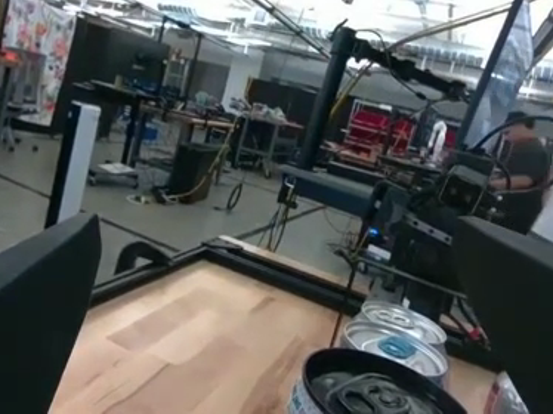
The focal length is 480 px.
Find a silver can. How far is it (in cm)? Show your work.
Location: (380, 339)
Edge pixels: (346, 326), (447, 368)
Apparent size = √((447 - 346)² + (368 - 326)²) = 109 px
Physical size ≈ 5.3 cm
Depth = focal length × physical size / apparent size = 480 × 5.3 / 109 = 23.3 cm
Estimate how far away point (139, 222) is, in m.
3.336
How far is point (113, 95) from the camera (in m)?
4.081
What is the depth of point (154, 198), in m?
4.006
